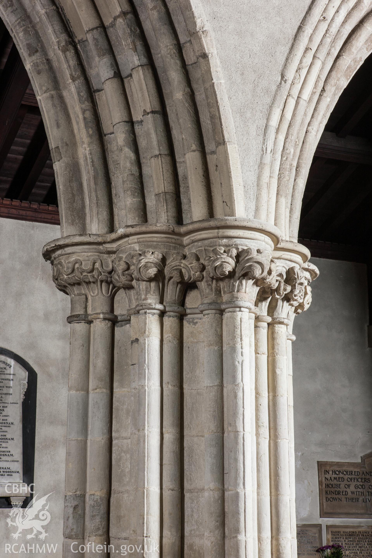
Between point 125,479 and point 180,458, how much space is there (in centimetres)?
26

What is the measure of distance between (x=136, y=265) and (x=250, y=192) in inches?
24.3

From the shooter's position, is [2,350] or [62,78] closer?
[62,78]

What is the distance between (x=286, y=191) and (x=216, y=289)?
2.25ft

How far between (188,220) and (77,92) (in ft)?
2.73

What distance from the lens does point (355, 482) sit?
769cm

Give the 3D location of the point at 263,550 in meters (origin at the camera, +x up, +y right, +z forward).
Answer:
(-1.15, 0.33, 2.89)

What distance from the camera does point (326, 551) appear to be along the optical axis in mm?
5703

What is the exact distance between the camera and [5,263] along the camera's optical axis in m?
6.71

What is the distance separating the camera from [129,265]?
3.03m

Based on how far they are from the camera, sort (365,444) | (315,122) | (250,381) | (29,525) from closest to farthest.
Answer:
1. (250,381)
2. (315,122)
3. (29,525)
4. (365,444)

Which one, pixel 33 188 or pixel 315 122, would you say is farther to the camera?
pixel 33 188

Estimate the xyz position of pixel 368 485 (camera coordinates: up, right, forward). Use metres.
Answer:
(-2.33, 2.06, 7.75)

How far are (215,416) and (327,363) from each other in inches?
210

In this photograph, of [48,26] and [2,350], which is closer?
[48,26]

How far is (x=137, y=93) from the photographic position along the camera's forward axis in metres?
3.18

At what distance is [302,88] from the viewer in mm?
3342

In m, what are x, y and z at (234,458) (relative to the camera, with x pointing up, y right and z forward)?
(-0.72, 0.19, 2.75)

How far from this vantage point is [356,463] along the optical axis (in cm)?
775

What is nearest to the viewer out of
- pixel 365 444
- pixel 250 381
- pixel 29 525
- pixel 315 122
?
pixel 250 381

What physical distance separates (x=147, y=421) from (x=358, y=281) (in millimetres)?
5975

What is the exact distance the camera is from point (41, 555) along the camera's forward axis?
20.9 feet

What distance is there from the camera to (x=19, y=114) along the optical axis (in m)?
6.11
